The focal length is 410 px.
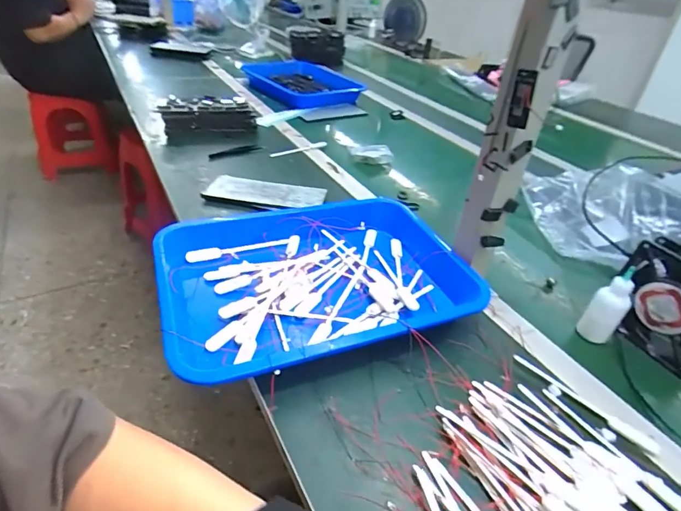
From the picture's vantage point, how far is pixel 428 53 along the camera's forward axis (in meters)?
1.84

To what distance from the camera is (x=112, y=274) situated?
151.2 cm

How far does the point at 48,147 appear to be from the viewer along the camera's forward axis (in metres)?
2.01

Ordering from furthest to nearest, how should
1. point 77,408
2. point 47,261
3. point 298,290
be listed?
point 47,261 → point 298,290 → point 77,408

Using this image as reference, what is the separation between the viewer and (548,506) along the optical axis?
12.73 inches

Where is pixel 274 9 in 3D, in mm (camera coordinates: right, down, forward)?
(-391, -1467, 2442)

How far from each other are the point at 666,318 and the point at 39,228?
206.3 centimetres

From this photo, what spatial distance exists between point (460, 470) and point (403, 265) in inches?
11.10

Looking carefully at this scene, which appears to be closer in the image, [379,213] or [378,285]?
[378,285]

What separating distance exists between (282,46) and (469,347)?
1.61 metres

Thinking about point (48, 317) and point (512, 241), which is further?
point (48, 317)

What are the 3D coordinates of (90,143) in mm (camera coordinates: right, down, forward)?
(-1363, -610, 2226)

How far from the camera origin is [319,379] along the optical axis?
42.3cm

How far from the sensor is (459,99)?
1.42m

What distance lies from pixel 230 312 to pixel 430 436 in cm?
24.5

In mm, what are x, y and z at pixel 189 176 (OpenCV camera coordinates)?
(-275, -144, 746)

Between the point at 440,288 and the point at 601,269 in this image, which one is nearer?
the point at 440,288

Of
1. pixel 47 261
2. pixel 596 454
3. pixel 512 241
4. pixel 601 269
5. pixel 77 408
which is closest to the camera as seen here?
pixel 77 408

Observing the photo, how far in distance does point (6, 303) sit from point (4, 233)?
0.46 meters

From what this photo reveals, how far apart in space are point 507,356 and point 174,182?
2.003 ft

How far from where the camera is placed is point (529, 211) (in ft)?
2.48

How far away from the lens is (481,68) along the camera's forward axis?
153.0 centimetres

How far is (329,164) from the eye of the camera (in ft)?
2.77
